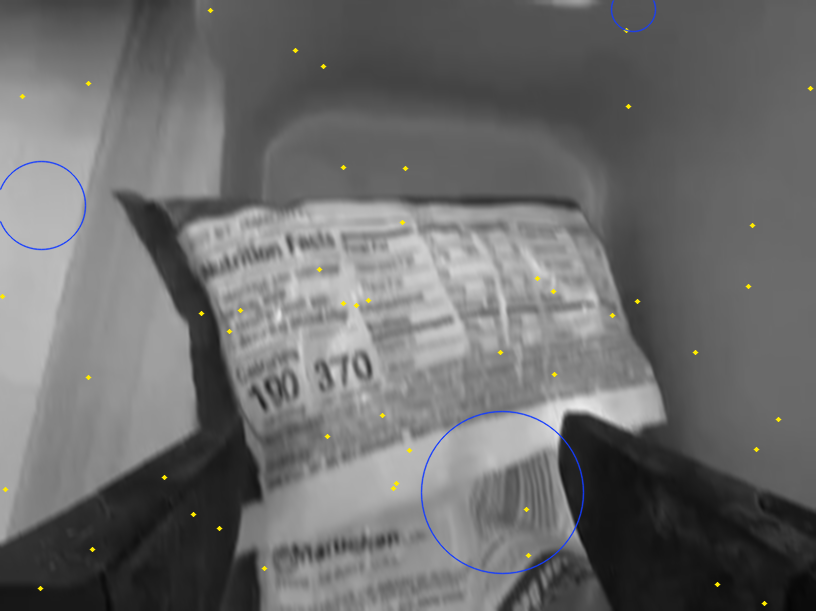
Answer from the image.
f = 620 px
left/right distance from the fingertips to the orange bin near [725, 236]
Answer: 3.3 inches right
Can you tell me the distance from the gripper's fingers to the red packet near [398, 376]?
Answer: 0.7 inches
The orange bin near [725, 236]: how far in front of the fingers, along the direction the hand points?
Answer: 2.1 inches
